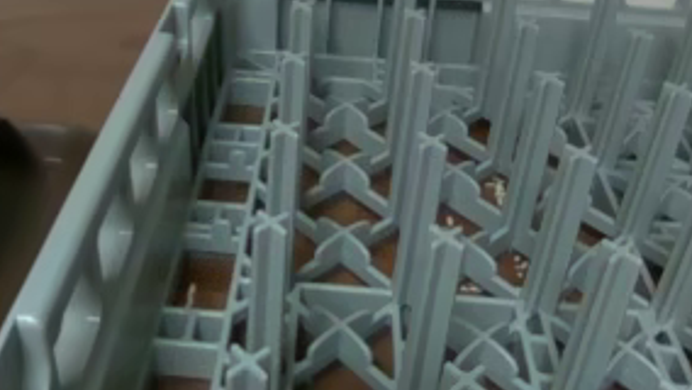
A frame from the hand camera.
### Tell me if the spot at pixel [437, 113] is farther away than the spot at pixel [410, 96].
yes

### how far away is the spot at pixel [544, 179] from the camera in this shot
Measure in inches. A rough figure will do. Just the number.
15

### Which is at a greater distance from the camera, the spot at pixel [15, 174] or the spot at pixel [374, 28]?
spot at pixel [374, 28]

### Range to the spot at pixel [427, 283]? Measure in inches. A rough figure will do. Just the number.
10

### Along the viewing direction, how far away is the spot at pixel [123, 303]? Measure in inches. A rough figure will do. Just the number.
10

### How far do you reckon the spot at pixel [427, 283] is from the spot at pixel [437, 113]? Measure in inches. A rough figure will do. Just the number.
8

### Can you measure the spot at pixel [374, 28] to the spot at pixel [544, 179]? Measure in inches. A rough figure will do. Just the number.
6

